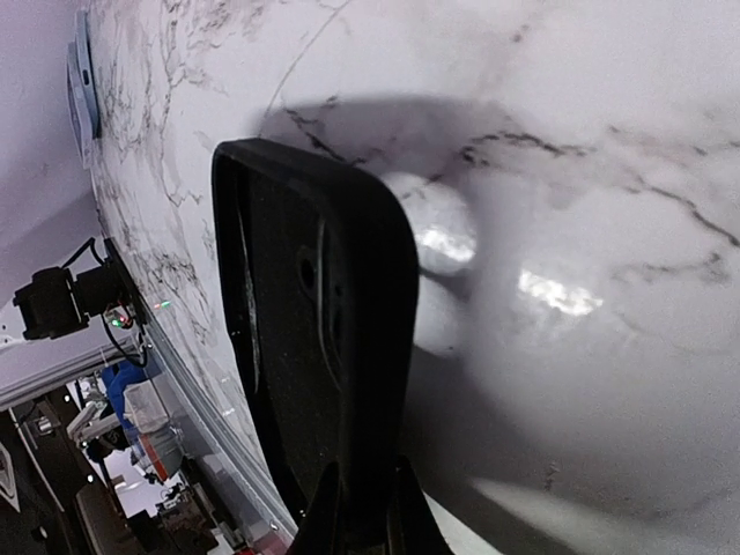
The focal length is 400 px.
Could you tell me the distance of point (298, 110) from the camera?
0.08 m

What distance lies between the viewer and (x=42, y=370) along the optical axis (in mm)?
618

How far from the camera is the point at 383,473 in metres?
0.07

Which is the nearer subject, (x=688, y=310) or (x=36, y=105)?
(x=688, y=310)

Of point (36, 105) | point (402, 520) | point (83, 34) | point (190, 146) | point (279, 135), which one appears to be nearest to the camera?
point (402, 520)

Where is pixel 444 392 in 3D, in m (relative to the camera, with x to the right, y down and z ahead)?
(0.017, 0.023, 0.076)

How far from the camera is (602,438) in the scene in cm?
5.1

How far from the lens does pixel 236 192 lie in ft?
0.35

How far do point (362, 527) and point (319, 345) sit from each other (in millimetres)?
42

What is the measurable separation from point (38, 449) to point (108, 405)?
0.40 metres

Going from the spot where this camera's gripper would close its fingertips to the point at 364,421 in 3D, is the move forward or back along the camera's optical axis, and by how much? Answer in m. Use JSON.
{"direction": "back", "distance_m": 0.036}

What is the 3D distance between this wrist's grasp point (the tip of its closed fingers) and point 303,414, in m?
0.03

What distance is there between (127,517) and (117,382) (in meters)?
2.89

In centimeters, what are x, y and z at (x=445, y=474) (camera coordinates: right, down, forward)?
(2.0, 4.7, 8.4)

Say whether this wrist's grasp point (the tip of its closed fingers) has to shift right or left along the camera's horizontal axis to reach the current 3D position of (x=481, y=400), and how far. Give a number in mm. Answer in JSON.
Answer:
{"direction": "right", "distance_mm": 21}

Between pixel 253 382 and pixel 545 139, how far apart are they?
0.436ft

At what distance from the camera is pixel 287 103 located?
0.08 m

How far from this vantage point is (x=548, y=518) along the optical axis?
0.207 feet

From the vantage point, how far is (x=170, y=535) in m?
2.53

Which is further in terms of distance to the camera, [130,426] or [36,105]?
[130,426]

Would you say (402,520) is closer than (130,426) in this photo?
Yes

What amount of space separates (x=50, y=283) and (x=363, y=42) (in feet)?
1.69

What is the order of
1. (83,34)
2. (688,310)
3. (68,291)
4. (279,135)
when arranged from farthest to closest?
(68,291), (83,34), (279,135), (688,310)

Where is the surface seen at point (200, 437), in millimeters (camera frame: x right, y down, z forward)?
(-174, 177, 387)

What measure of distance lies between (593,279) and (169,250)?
0.21 m

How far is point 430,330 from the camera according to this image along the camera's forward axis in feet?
0.24

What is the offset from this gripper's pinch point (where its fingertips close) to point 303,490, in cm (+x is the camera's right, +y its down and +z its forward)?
(-2.5, 4.0, 5.9)
